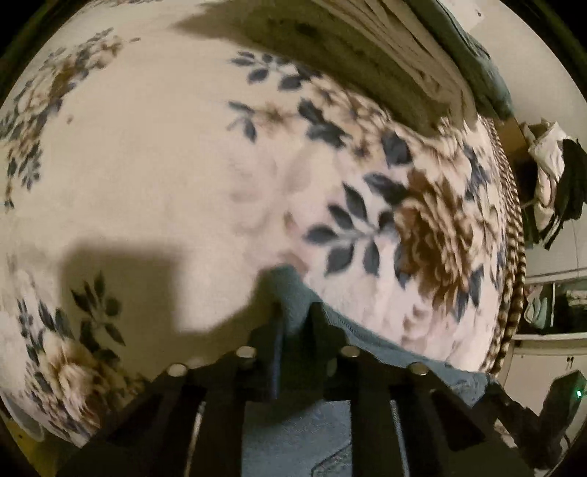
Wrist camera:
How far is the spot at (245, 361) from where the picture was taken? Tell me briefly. It's about 7 cm away.
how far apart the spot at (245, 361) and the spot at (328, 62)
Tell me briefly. Approximately 25 cm.
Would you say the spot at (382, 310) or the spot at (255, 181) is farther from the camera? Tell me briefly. The spot at (382, 310).
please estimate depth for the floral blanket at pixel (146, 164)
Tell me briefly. Roughly 11 cm.
